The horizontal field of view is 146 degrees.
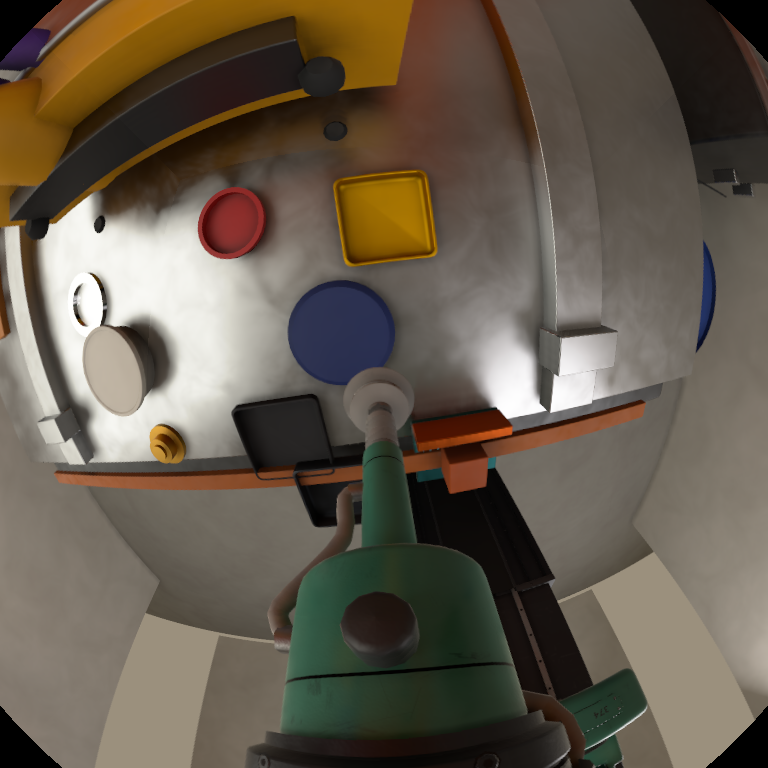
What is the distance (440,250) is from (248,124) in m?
0.282

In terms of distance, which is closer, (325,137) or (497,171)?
(325,137)

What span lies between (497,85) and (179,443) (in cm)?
66.8

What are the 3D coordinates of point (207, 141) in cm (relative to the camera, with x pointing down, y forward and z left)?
(-29.4, 23.7, 21.4)

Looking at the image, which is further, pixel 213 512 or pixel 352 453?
pixel 213 512

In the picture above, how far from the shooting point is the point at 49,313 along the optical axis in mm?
285

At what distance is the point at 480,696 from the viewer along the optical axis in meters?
0.028

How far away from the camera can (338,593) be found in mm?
50

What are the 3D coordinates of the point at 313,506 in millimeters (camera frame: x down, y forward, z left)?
(192, 438, 110)

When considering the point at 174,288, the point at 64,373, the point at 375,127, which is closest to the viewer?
the point at 375,127

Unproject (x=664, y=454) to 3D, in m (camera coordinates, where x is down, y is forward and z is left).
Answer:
(0.543, 1.567, -2.161)

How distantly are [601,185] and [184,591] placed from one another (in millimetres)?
3606

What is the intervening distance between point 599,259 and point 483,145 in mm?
199

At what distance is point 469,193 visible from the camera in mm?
287

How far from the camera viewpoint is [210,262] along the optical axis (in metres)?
0.299

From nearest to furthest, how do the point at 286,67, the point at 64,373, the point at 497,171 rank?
the point at 286,67 < the point at 497,171 < the point at 64,373

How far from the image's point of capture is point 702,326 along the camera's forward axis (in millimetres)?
624

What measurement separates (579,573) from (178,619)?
4.658 metres

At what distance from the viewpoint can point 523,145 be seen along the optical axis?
0.855 ft

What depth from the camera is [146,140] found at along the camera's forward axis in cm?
14.4

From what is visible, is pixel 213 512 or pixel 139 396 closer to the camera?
pixel 139 396

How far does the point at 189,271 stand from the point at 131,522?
2470 millimetres

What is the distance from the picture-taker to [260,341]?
1.120ft
